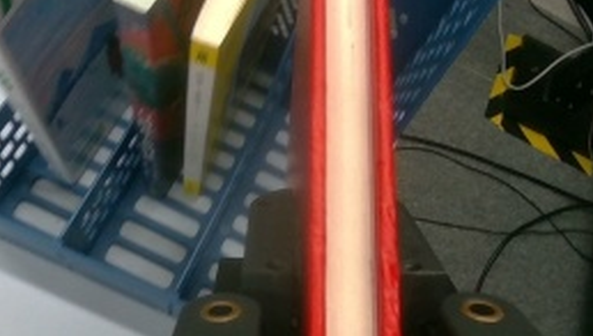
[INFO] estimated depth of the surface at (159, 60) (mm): 251
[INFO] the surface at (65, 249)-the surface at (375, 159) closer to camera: surface at (375, 159)
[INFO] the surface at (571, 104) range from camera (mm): 1398
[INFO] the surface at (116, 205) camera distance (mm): 404
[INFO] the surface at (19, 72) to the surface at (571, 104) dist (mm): 1445
